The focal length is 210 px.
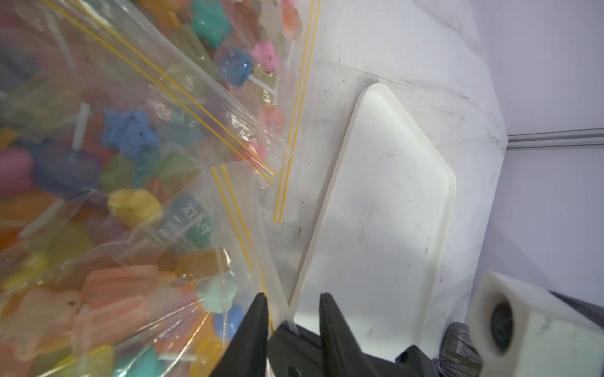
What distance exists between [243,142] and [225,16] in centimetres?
6.7

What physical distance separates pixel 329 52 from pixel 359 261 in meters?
0.201

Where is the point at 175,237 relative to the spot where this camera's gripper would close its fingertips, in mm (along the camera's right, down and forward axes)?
(-66, -24, 19)

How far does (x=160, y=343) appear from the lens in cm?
10.9

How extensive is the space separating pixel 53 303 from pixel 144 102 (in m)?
0.089

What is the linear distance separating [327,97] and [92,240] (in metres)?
0.184

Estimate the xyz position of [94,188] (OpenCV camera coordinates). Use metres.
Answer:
(-0.094, 0.001, 0.098)

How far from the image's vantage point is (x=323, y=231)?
20.0 cm

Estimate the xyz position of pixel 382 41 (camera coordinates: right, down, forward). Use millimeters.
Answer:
(92, -148, 232)

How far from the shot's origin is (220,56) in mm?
123

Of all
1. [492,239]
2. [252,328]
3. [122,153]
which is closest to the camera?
[252,328]

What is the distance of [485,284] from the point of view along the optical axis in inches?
3.76

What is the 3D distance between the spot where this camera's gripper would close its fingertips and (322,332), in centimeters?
1.4

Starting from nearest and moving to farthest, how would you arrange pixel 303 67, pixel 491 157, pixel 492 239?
1. pixel 303 67
2. pixel 491 157
3. pixel 492 239

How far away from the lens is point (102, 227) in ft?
0.321

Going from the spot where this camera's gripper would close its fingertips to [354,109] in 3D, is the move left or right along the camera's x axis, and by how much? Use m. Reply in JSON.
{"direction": "right", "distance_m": 0.056}

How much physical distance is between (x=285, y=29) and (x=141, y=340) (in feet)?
0.631

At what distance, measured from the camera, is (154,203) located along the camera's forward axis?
0.108 meters

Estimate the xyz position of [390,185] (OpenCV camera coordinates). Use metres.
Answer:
(0.113, 0.000, 0.260)

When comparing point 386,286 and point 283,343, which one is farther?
point 386,286

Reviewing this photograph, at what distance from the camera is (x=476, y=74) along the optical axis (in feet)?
1.306

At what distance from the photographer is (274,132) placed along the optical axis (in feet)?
0.506

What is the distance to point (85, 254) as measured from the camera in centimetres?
9.4

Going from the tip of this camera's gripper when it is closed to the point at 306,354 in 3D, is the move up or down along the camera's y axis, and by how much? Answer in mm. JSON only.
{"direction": "down", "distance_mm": 29}

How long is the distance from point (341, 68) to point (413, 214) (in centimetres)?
21.0

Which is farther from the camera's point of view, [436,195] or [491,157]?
[491,157]

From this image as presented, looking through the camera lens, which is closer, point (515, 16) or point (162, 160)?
point (162, 160)
